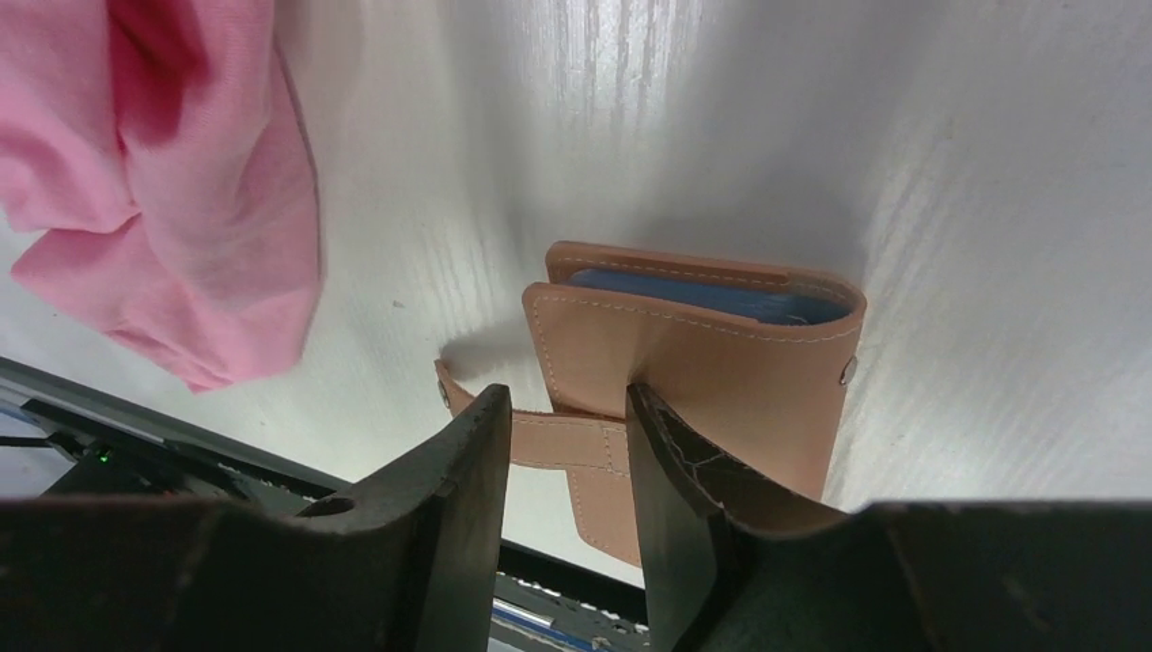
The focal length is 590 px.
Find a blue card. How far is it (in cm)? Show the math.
Position in the image: (678, 292)
Opposite edges: (569, 283), (847, 314)
Apparent size = sqrt((847 - 569)^2 + (314 - 283)^2) = 280 px
Actual size ≈ 6.3 cm
Distance = focal length * actual size / apparent size = 590 * 6.3 / 280 = 13.3 cm
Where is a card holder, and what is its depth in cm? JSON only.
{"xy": [707, 372], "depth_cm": 13.4}
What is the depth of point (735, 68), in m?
0.104
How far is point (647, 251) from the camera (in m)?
0.138
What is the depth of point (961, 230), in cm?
10.9
